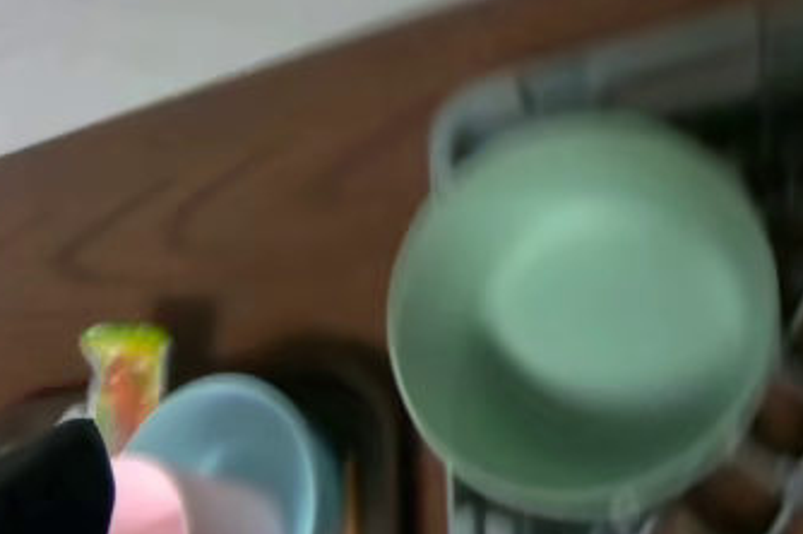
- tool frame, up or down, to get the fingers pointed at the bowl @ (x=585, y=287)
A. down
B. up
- A.
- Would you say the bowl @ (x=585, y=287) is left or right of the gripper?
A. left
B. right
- B.
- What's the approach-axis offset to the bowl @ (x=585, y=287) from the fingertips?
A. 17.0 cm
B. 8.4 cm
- A.
